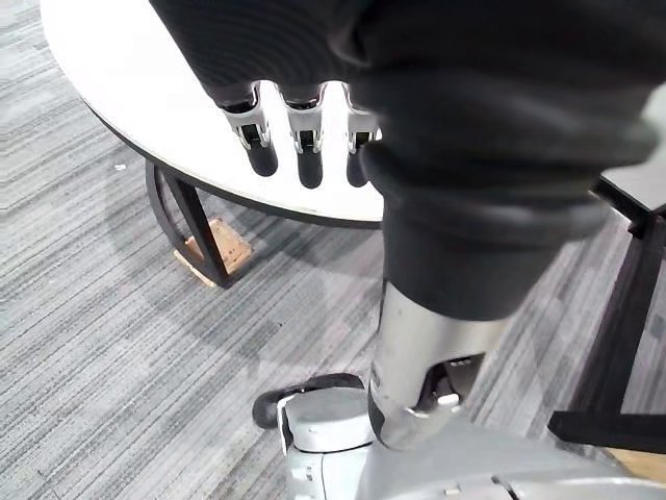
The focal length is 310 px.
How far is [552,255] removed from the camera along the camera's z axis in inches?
2.50

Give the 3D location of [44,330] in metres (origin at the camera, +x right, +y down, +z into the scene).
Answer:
(-0.521, 0.123, 0.544)

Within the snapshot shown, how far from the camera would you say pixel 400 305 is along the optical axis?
77 millimetres

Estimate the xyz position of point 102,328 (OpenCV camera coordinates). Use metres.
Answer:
(-0.429, 0.122, 0.560)

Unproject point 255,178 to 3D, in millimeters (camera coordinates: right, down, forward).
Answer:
(-80, -75, 289)

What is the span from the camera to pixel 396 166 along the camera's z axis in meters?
0.06

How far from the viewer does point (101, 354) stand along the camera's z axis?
54.4cm

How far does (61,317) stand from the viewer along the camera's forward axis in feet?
1.83

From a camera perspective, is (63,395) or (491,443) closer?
(491,443)

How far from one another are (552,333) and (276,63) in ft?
2.72

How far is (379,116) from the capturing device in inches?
2.38

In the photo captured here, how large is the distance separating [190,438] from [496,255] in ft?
2.00

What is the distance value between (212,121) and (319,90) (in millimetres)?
213

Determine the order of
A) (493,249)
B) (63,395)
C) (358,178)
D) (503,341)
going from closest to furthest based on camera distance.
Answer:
(493,249), (358,178), (63,395), (503,341)

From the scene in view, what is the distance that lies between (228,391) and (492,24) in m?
0.61

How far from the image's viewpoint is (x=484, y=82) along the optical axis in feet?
0.15

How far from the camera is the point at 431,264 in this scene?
0.07 meters

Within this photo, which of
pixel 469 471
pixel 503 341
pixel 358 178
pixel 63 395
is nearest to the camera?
pixel 469 471

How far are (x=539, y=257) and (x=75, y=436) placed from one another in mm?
693

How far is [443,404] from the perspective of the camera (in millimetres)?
91

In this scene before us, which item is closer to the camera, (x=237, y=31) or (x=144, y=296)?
(x=237, y=31)

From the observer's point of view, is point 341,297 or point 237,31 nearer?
point 237,31

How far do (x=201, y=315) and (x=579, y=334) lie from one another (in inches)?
32.11
